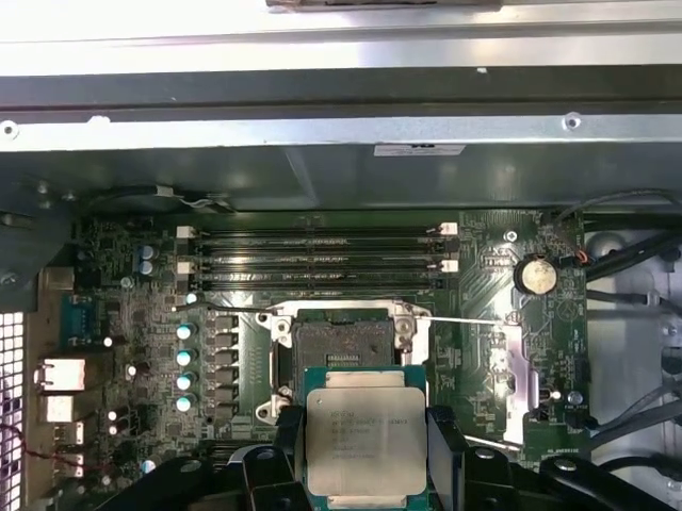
The scene depth at the green motherboard at pixel 129,320 is 25 centimetres.
The range from the camera to the point at 615,121 is 10 centimetres.
distance from the point at 509,319 to the green motherboard at pixel 129,320 is roughly 22 centimetres
The direct distance between the point at 615,121 and the point at 68,326 works out to 27 centimetres.
The estimated depth of the point at 102,418 from the camera is 24 centimetres.
A straight line from the point at 465,104 to the point at 159,267 would be 21 centimetres long.
From the viewpoint of this photo, the point at 626,136 is 10 centimetres away.
